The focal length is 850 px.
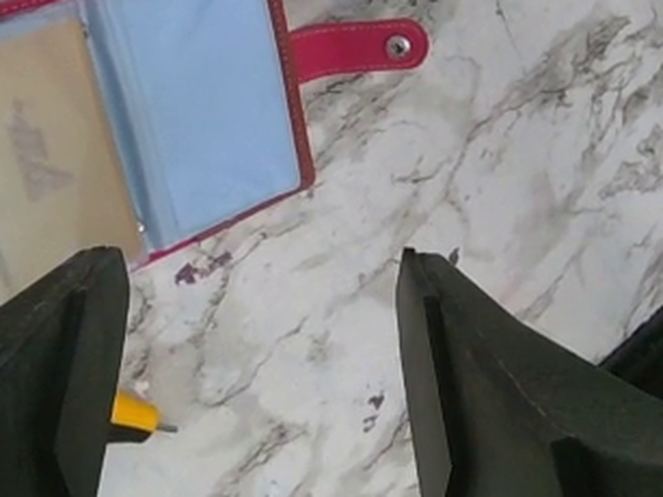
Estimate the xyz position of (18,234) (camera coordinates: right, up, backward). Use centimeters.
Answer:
(-9.8, 0.5, -26.2)

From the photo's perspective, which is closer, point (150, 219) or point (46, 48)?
point (46, 48)

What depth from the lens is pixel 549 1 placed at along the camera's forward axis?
0.415 m

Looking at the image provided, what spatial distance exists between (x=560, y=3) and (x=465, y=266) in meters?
0.141

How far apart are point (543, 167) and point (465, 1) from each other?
4.43 inches

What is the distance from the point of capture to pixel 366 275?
0.388m

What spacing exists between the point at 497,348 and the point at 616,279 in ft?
1.515

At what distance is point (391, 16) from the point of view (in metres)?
0.352

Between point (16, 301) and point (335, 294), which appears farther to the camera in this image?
point (335, 294)

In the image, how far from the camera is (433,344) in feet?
0.400

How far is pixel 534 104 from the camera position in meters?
0.431

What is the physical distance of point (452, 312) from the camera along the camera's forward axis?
4.43 inches

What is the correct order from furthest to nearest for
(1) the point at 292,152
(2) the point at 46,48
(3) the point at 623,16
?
(3) the point at 623,16
(1) the point at 292,152
(2) the point at 46,48

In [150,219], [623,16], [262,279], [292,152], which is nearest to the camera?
[150,219]

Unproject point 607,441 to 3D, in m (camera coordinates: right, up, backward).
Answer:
(0.022, -0.015, -0.071)

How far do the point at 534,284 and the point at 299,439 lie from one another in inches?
6.54

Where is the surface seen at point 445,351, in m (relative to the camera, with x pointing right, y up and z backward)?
(0.015, -0.013, -0.113)

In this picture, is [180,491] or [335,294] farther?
[335,294]

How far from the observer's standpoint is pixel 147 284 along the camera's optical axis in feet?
1.033

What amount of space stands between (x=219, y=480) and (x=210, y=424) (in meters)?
0.029

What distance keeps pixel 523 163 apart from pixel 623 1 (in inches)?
4.29

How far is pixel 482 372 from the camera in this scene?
93mm

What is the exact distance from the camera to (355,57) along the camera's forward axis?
0.328 meters
